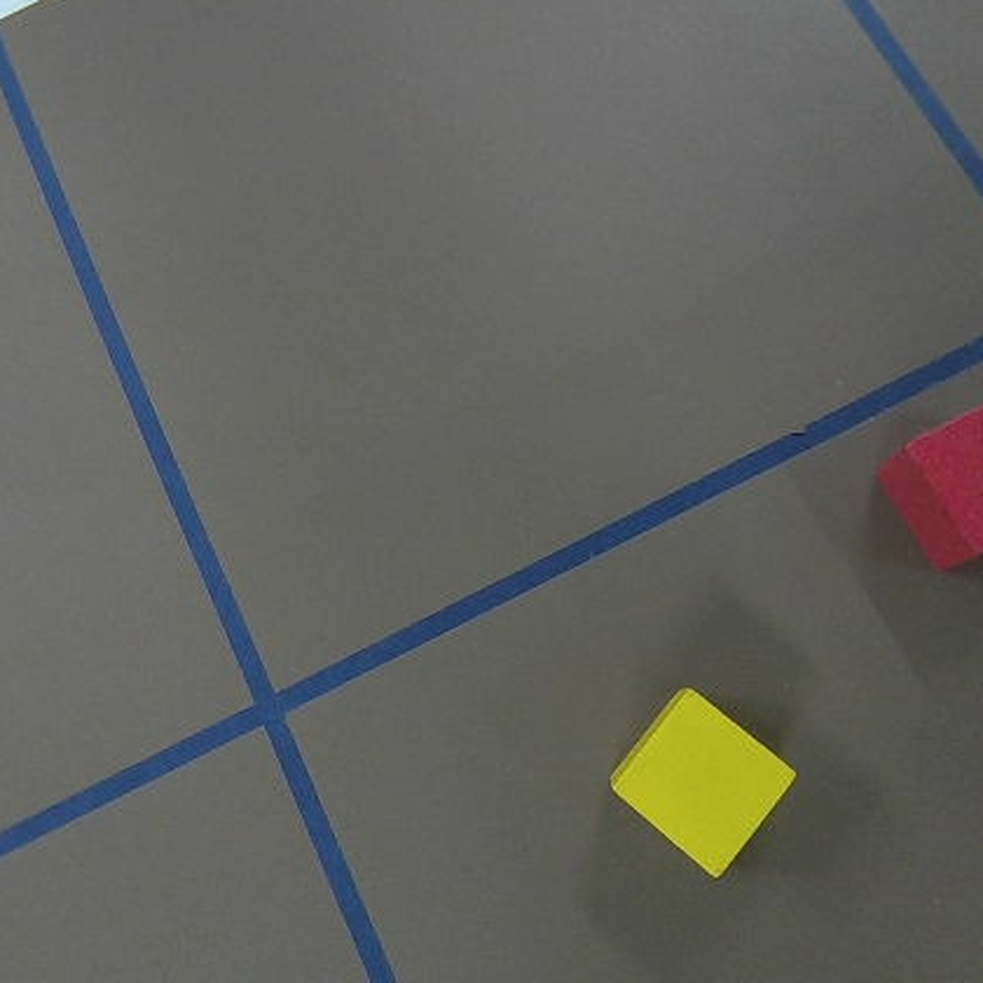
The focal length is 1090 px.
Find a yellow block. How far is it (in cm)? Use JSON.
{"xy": [698, 773], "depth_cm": 41.0}
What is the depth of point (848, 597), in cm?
46.7
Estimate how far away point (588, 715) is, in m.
0.469
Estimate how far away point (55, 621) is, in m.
0.508
